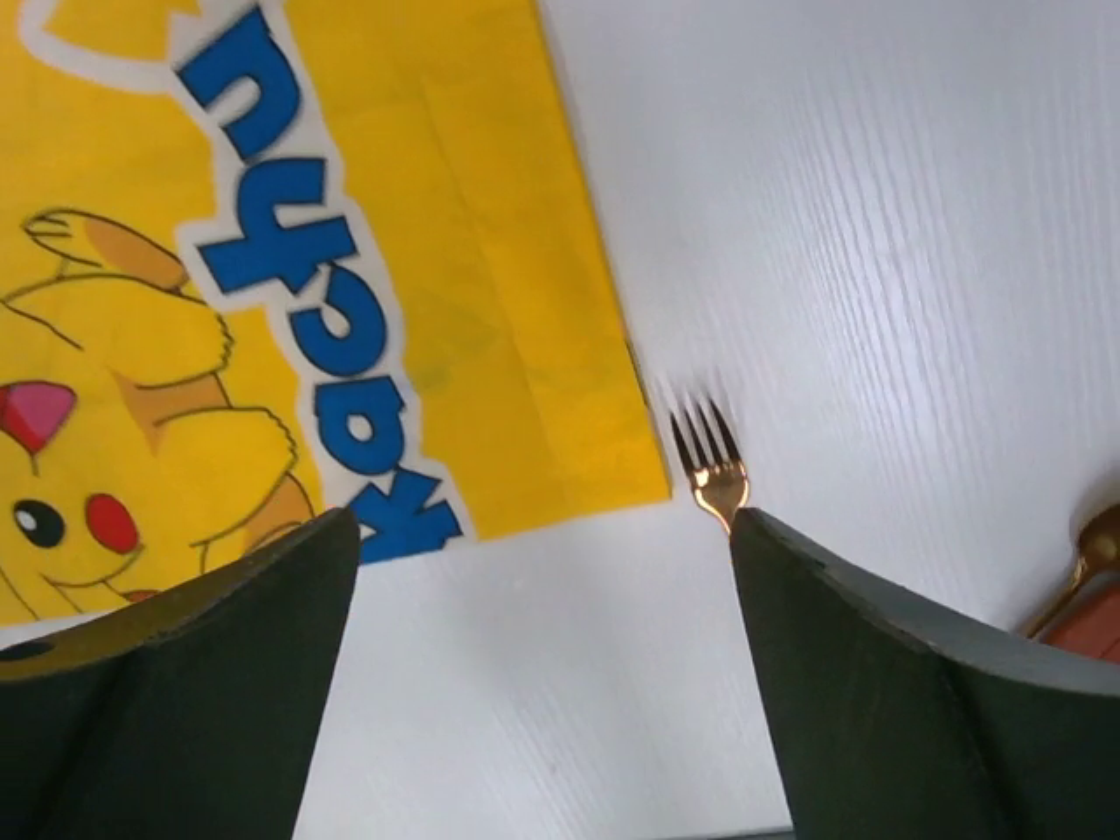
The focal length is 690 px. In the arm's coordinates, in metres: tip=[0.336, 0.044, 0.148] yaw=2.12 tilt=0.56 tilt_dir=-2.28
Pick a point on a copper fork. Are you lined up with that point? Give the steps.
Copper fork: at (713, 462)
Where the gripper would land: (610, 367)
Gap right in the image ≈ 0.044 m
Gap up in the image ≈ -0.039 m
Image right, in the arm's axes = (cos(yaw), sin(yaw)) = (cos(2.12), sin(2.12)) = (-0.522, 0.853)
Image up, in the arm's axes = (-sin(yaw), cos(yaw)) = (-0.853, -0.522)
Move = gap right * image right + gap up * image up = 0.044 * (-0.522, 0.853) + (-0.039) * (-0.853, -0.522) = (0.010, 0.058) m
Goal = tip + move = (0.336, 0.044) + (0.010, 0.058) = (0.346, 0.102) m
Length of the move = sqrt(0.010^2 + 0.058^2) = 0.059 m
Lined up (within 0.02 m)? 0.059 >= 0.02, so no
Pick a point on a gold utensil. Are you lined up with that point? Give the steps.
Gold utensil: at (1098, 541)
Where the gripper would land: (610, 367)
Gap right in the image ≈ 0.191 m
Gap up in the image ≈ -0.057 m
Image right, in the arm's axes = (cos(yaw), sin(yaw)) = (cos(2.12), sin(2.12)) = (-0.522, 0.853)
Image up, in the arm's axes = (-sin(yaw), cos(yaw)) = (-0.853, -0.522)
Move = gap right * image right + gap up * image up = 0.191 * (-0.522, 0.853) + (-0.057) * (-0.853, -0.522) = (-0.051, 0.193) m
Goal = tip + move = (0.336, 0.044) + (-0.051, 0.193) = (0.285, 0.237) m
Length of the move = sqrt((-0.051)^2 + 0.193^2) = 0.200 m
Lined up (within 0.02 m)? 0.200 >= 0.02, so no
